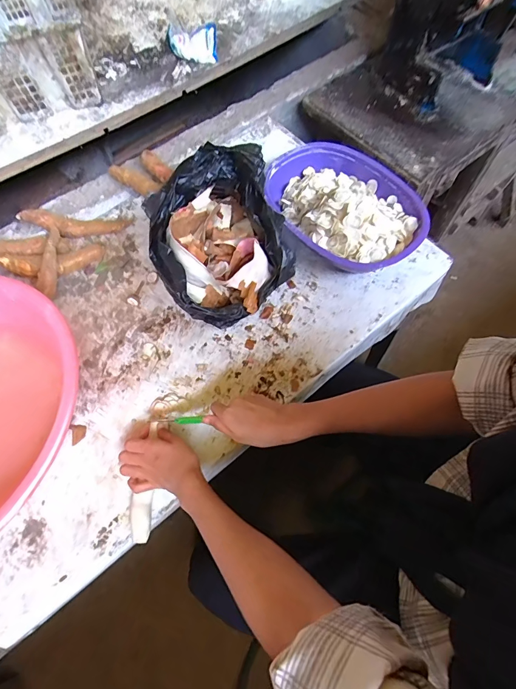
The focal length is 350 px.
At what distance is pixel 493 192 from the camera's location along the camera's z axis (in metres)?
1.175

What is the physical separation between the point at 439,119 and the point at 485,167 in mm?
251

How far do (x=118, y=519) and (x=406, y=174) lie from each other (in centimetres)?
79.2

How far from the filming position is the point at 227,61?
858 millimetres

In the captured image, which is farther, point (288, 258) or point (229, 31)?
point (229, 31)

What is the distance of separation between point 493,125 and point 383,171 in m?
0.314

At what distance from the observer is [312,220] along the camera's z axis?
1.975 ft

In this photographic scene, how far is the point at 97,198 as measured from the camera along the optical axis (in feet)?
2.429

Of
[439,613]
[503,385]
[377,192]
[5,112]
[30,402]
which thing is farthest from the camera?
[5,112]

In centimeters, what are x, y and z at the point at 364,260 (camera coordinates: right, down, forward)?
(17.2, -13.5, 57.4)

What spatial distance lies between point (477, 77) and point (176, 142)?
0.687m

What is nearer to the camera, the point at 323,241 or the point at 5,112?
the point at 323,241

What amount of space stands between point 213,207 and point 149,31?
0.690 meters

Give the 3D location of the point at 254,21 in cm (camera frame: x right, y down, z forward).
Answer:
(-0.9, -83.4, 91.7)

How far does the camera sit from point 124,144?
1.652m

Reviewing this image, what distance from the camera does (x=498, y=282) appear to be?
1378 mm

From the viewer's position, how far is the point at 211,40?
82.3 centimetres

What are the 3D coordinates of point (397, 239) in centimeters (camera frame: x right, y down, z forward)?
(23.4, -17.7, 59.6)

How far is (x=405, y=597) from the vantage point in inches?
15.68

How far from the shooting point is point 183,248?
0.557 meters

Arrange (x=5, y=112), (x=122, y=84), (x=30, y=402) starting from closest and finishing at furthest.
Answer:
(x=30, y=402), (x=5, y=112), (x=122, y=84)

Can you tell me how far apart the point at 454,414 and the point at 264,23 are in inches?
42.01

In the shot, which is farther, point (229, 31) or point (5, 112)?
point (229, 31)
